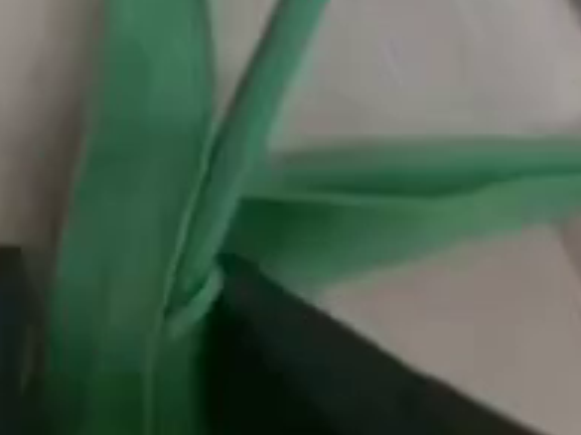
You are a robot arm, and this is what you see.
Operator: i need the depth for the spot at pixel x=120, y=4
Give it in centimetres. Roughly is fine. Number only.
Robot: 10
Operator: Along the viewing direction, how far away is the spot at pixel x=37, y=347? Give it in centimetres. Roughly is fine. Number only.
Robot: 10
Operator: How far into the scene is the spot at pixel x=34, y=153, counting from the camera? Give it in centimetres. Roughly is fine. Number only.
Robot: 11
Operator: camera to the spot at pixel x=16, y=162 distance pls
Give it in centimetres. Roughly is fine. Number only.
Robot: 10
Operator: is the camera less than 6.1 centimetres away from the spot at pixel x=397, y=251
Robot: no
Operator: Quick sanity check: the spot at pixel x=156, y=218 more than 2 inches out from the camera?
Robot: yes
